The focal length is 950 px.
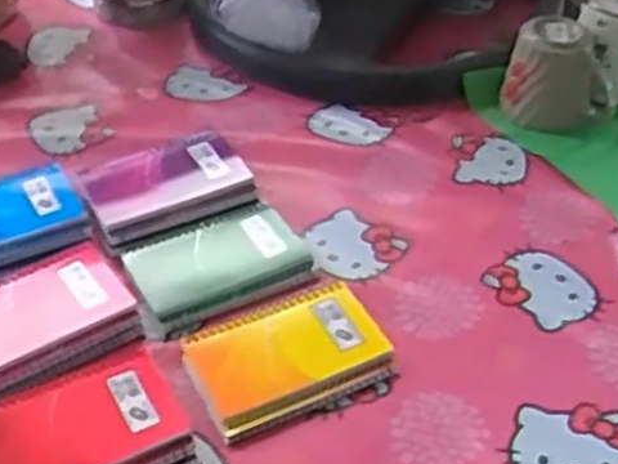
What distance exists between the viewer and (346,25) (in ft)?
3.370

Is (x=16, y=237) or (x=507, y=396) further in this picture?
(x=16, y=237)

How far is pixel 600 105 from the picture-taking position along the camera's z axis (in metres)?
0.912

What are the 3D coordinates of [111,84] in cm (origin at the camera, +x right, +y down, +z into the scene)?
(-19.6, -14.6, 94.8)

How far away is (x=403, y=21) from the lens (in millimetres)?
1041

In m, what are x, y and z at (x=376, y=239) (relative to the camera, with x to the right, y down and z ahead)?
(0.055, 0.006, 0.769)

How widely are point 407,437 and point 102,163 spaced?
0.383m

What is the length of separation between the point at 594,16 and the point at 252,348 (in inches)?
17.60

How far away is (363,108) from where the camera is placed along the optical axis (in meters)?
0.891

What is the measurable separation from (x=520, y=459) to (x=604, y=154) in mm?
338

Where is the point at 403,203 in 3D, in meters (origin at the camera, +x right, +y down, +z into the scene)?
(0.078, -0.024, 0.786)

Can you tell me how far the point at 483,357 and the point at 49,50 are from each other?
1.919 ft

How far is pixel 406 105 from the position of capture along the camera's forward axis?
0.910 m

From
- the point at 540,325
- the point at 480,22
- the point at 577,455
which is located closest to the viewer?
the point at 577,455

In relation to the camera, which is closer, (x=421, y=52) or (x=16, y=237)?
(x=16, y=237)

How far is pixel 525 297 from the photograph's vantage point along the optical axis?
0.719 metres

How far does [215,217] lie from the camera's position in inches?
30.63

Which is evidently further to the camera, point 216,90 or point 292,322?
point 216,90

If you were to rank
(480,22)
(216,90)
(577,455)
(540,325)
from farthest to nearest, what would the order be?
(480,22) → (216,90) → (540,325) → (577,455)

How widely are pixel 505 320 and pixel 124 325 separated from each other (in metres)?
0.279

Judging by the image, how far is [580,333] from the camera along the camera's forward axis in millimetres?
691

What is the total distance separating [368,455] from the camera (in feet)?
2.014

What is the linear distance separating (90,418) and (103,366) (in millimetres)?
42
